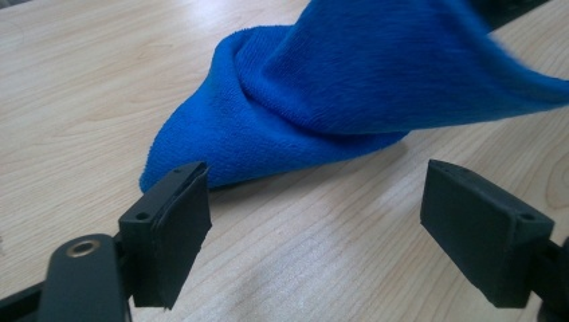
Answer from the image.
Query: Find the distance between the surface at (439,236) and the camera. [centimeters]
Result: It's about 8.9 centimeters away.
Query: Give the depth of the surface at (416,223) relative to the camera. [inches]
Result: I'd say 6.0 inches.
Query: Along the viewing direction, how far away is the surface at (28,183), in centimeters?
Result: Roughly 17.5 centimeters from the viewpoint.
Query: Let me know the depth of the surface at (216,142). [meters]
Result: Around 0.141 meters.
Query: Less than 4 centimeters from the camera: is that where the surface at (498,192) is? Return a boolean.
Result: False
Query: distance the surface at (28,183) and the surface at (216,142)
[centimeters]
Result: I'd say 12.8 centimeters.
